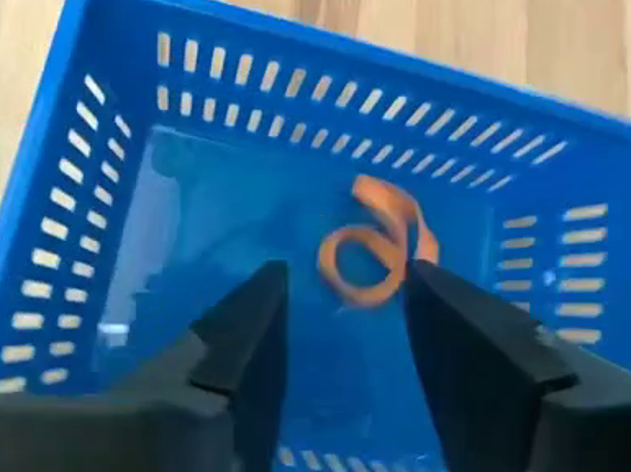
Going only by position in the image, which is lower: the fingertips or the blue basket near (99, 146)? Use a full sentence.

In the image, the fingertips appear lower than the blue basket near (99, 146).

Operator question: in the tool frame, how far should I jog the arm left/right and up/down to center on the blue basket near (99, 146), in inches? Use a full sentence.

The in-plane displacement from the gripper axis to the blue basket near (99, 146) amounts to 2.4 in to the left and 0.8 in up.

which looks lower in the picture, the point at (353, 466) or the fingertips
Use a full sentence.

In the picture, the point at (353, 466) appears lower than the fingertips.

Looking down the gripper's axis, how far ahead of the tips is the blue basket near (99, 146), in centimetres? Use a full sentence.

The remaining forward travel before the fingers are even with the blue basket near (99, 146) is 3.7 cm.

